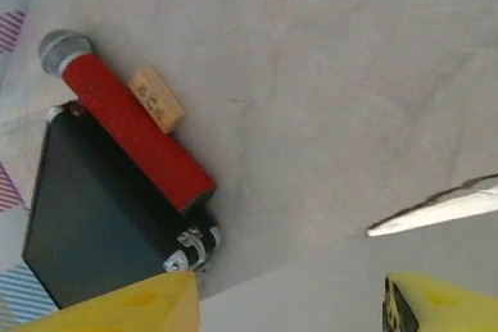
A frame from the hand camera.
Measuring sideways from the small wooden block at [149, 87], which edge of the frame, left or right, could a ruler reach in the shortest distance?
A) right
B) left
B

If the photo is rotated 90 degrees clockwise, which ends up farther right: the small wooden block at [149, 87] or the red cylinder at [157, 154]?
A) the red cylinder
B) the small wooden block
B

